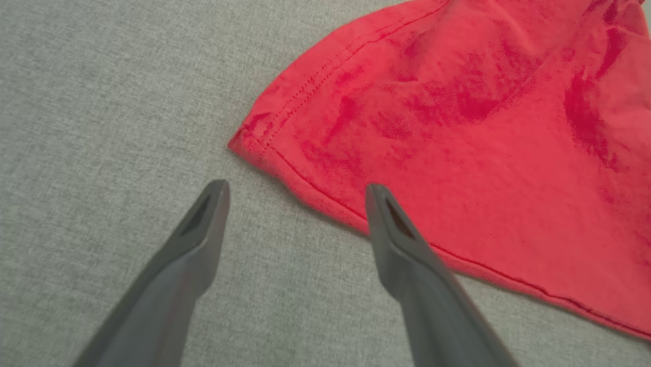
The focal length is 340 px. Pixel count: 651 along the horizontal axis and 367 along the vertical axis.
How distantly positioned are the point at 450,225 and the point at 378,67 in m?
0.088

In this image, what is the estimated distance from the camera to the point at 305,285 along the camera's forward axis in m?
0.144

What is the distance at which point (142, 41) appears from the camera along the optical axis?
0.154 m

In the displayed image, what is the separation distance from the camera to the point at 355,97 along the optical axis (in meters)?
0.168

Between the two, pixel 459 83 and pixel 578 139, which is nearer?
pixel 459 83

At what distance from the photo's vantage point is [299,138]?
154 mm

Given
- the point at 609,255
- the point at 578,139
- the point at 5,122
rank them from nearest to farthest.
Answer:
the point at 5,122 → the point at 609,255 → the point at 578,139

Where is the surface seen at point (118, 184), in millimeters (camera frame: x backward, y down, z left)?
(-128, 0, 83)

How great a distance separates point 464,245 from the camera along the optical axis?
0.580ft

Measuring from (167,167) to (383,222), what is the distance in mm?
96

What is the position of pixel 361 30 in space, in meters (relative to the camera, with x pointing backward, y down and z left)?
(-0.182, -0.082, -0.019)

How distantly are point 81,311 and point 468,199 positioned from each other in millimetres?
183

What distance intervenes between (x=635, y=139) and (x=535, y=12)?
105 millimetres

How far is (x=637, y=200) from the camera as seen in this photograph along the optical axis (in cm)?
21.9

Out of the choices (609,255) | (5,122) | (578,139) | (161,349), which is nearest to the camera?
(161,349)

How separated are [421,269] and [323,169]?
8.6 centimetres

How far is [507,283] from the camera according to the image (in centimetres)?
17.9

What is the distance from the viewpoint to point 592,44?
0.243 metres

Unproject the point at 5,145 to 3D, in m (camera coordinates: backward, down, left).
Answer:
(-0.116, -0.015, 0.124)

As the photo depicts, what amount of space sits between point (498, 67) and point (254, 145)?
0.475 ft

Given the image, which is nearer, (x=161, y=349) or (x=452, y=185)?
(x=161, y=349)

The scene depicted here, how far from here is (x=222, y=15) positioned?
0.587 feet
